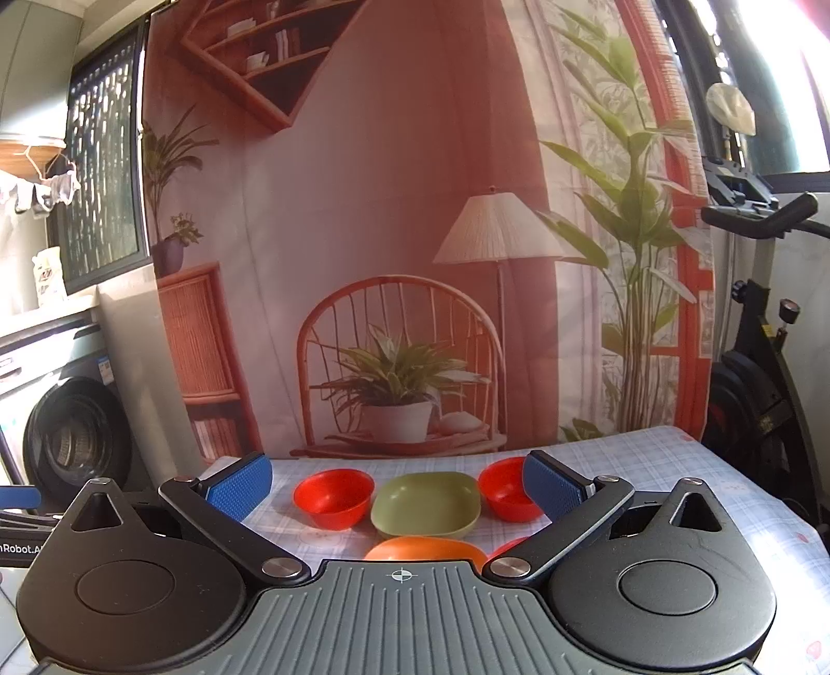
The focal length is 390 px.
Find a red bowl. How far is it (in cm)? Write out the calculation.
Location: (335, 498)
Opposite edges: (293, 499), (370, 499)
Size in pixels = 370 - 293 = 77 px
Actual size: about 11.1 cm
Depth = focal length * actual size / size in pixels = 390 * 11.1 / 77 = 56.2 cm
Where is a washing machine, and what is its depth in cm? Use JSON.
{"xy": [82, 406], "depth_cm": 111.7}
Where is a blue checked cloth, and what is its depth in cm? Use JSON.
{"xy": [652, 458], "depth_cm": 52.7}
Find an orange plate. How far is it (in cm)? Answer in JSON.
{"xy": [404, 549], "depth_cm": 43.1}
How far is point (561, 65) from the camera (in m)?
0.539
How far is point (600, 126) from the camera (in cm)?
56.9
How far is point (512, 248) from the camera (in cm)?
66.5
